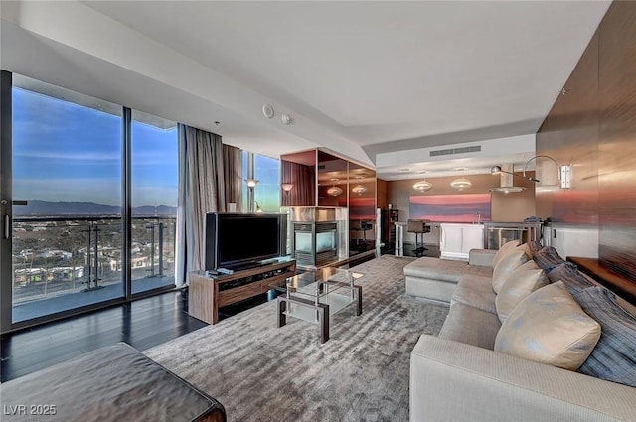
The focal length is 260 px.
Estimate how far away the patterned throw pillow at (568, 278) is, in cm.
159.8
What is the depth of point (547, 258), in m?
2.176
